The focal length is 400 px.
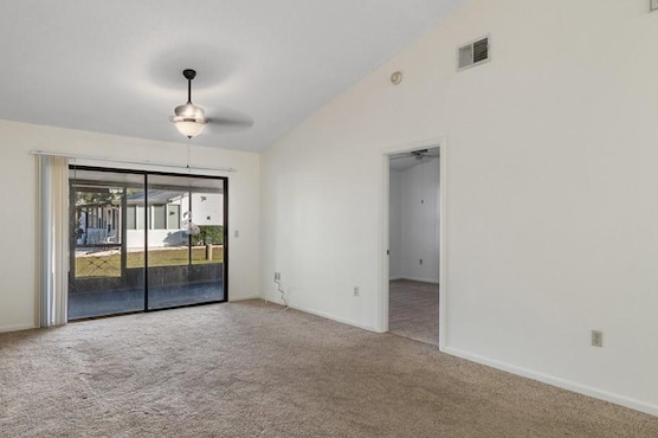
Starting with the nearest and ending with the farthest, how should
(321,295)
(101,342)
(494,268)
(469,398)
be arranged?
(469,398), (494,268), (101,342), (321,295)

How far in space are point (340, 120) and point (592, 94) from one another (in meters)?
2.86

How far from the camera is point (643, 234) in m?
2.80

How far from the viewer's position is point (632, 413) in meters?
2.74

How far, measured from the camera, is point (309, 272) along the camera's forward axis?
18.7 feet

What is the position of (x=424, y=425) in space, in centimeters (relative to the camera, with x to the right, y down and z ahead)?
(60, 130, 253)

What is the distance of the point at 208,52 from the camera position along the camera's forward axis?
3.79m

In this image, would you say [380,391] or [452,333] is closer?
[380,391]

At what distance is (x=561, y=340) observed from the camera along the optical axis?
3172mm

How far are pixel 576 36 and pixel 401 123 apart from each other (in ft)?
5.76

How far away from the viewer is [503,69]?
3.56 metres

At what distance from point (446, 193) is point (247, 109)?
2723mm

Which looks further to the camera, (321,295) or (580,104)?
(321,295)

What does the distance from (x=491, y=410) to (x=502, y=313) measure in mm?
1018

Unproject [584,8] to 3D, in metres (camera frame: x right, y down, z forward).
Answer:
(1.94, -1.60, 3.07)

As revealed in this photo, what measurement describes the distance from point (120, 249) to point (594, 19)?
19.1 feet

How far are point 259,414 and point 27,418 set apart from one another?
151 centimetres

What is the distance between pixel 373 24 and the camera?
12.7ft

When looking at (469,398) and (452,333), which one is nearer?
(469,398)

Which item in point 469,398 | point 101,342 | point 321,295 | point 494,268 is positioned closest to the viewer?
point 469,398

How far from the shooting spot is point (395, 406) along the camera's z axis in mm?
2789

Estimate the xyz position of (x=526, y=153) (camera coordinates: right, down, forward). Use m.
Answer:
(1.66, -0.55, 3.41)

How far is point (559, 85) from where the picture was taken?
3213 millimetres
